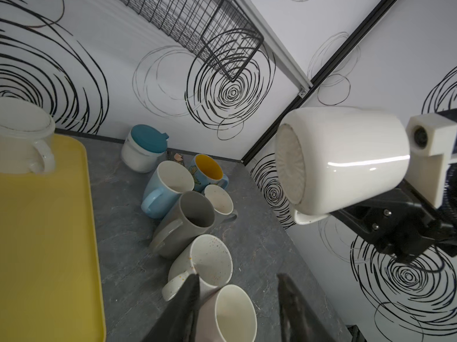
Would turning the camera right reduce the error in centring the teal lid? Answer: no
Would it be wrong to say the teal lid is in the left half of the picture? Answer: no
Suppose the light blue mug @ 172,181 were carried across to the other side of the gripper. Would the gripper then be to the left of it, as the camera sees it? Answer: yes
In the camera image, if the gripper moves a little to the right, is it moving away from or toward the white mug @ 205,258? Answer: away from
